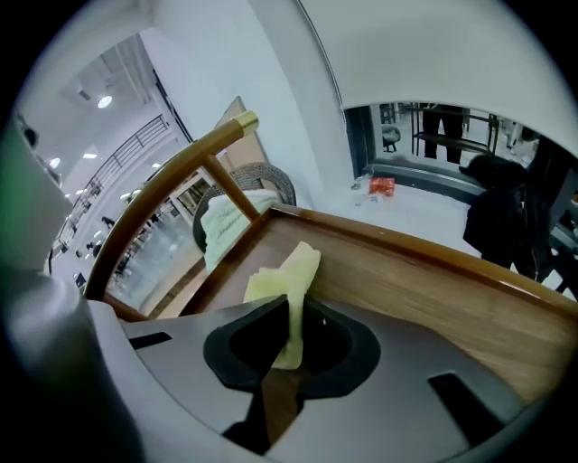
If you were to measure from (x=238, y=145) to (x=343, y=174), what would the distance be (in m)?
0.717

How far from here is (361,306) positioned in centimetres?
8.9

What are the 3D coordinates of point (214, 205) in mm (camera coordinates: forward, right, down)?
(613, -402, -127)

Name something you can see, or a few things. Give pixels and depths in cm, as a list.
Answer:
- pale yellow cloth (292, 271): 11.6 cm

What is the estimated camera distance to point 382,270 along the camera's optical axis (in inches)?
3.82

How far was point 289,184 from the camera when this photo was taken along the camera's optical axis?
55.6 centimetres

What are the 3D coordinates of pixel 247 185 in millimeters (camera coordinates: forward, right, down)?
(712, -264, -251)

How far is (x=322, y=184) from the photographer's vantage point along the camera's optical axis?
1.800ft

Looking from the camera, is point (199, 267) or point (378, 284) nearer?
point (378, 284)

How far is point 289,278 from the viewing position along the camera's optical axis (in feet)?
0.366

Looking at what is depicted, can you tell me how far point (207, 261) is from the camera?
513 mm

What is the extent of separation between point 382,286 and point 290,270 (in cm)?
7.6

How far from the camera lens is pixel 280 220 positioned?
0.192 m

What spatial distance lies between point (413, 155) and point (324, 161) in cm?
71.2

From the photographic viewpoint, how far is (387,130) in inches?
34.83

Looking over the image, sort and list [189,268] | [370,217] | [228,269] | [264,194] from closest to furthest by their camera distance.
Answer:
1. [228,269]
2. [370,217]
3. [264,194]
4. [189,268]

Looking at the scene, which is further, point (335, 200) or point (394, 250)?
point (335, 200)

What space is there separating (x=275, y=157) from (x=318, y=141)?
0.913 feet
